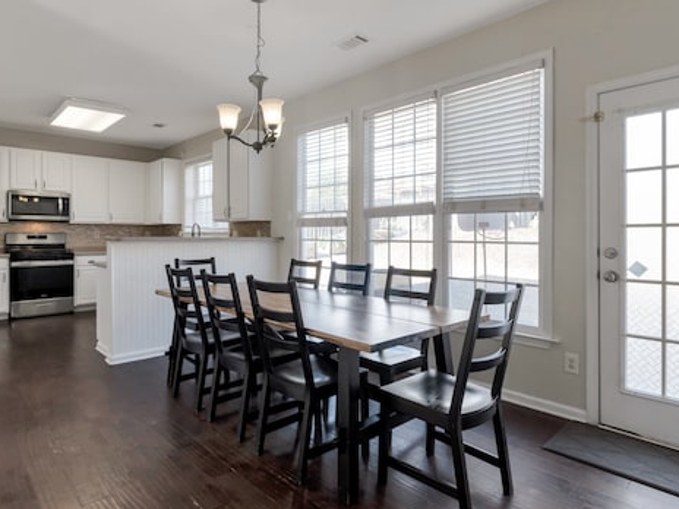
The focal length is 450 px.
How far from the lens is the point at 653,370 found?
8.55 ft

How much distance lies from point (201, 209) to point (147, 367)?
3183 millimetres

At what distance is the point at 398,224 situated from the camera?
3.86 meters

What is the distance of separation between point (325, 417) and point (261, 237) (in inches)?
104

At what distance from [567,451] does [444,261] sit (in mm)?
1504

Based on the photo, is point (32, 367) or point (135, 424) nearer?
point (135, 424)

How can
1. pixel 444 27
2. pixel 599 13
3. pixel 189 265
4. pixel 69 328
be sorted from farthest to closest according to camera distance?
pixel 69 328, pixel 189 265, pixel 444 27, pixel 599 13

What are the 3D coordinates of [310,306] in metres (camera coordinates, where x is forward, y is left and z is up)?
(2.76, 0.18, -0.32)

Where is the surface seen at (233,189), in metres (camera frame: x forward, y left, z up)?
(5.11, 1.23, 0.76)

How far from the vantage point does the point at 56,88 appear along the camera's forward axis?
441 centimetres

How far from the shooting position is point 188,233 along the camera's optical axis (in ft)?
22.0

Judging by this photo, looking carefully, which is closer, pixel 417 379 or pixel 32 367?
pixel 417 379

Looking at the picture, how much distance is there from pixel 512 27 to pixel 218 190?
11.6 feet

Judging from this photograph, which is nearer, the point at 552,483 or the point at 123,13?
the point at 552,483

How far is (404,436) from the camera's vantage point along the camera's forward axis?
2.63 meters

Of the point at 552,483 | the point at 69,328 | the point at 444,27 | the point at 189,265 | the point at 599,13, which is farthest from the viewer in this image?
the point at 69,328

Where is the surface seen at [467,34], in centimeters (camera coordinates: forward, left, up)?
(332, -94, 164)

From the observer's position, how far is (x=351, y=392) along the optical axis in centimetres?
203

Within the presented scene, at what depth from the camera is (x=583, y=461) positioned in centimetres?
237

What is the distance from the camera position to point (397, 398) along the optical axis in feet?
6.59

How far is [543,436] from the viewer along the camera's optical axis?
2.66m

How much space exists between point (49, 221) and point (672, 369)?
7235mm

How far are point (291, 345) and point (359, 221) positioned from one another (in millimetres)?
2151
